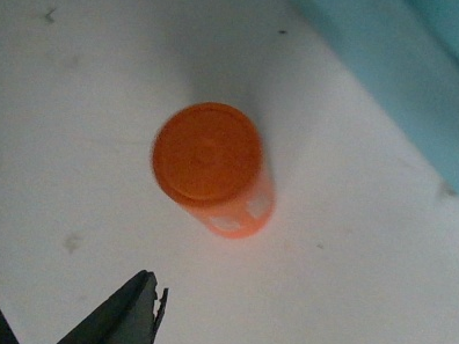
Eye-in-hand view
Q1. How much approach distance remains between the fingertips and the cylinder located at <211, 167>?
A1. 3.3 in.

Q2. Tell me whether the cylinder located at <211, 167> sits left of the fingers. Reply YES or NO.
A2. YES.

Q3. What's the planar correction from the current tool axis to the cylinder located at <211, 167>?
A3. 1.5 in left, 0.8 in down.

